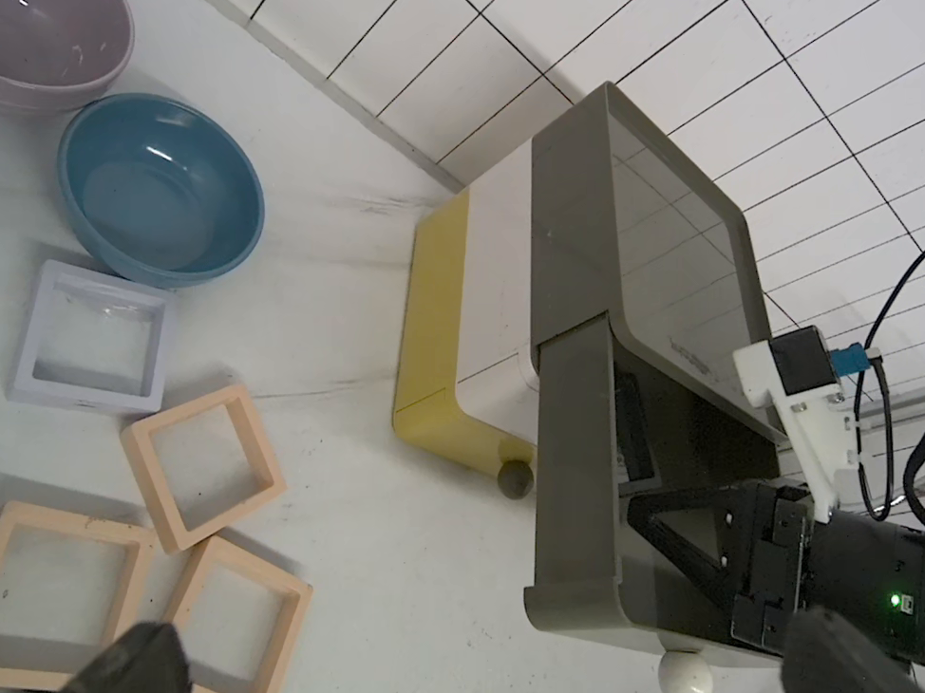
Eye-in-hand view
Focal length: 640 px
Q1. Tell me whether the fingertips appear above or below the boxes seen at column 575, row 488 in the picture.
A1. In the picture, the fingertips are below the boxes seen at column 575, row 488.

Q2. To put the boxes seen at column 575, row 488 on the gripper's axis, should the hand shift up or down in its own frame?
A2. Move the gripper down.

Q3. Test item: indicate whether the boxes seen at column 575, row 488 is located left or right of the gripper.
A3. For the boxes seen at column 575, row 488, it's right.

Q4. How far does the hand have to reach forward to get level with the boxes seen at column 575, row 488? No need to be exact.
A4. Something like 180 millimetres.

